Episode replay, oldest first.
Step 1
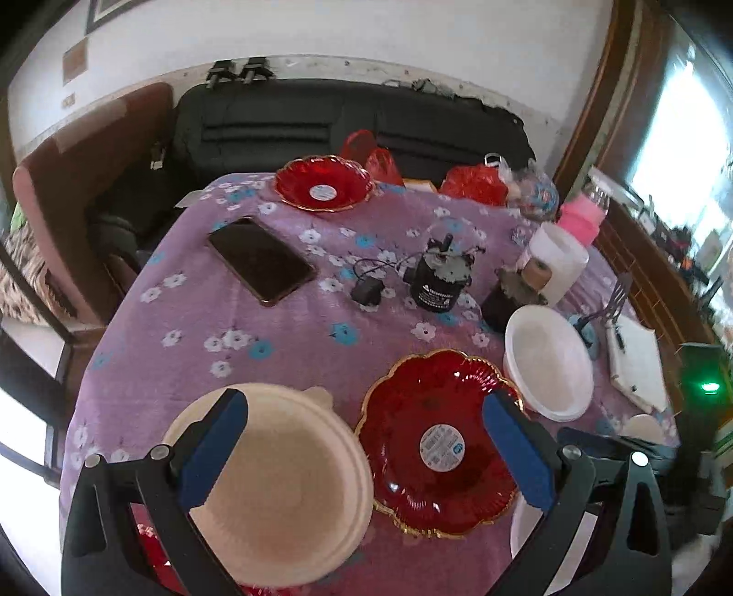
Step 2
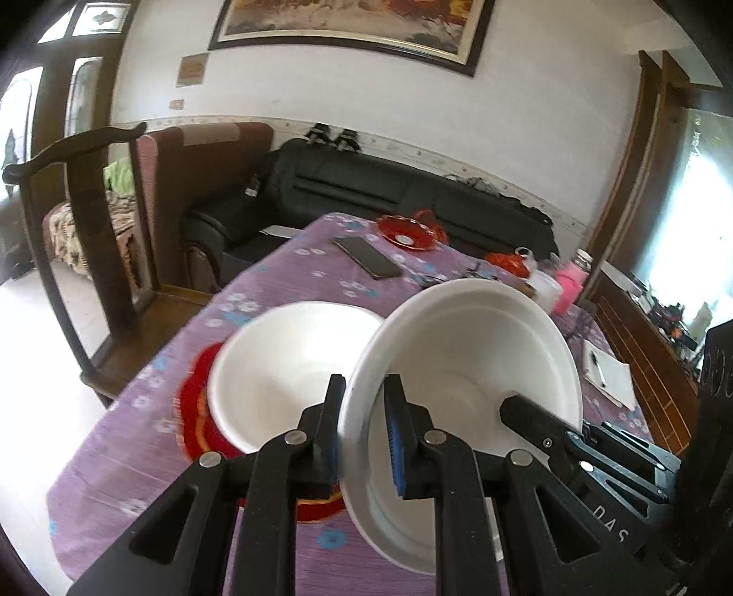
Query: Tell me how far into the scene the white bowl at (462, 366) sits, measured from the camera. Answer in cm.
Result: 14.3 cm
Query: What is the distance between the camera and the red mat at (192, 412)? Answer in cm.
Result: 19.5 cm
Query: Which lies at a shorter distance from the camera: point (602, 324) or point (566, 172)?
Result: point (602, 324)
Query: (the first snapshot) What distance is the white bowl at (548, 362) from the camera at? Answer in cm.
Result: 28.3 cm
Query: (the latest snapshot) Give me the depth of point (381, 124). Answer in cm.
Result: 147.8 cm
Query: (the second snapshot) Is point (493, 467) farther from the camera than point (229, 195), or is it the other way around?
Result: point (229, 195)
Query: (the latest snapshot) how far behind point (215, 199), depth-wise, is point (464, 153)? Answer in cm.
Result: 25.2 cm
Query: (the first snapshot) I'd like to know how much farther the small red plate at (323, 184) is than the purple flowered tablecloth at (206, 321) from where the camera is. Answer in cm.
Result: 19.5 cm
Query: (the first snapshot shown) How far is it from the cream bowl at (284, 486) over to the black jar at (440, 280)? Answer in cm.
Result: 24.4 cm
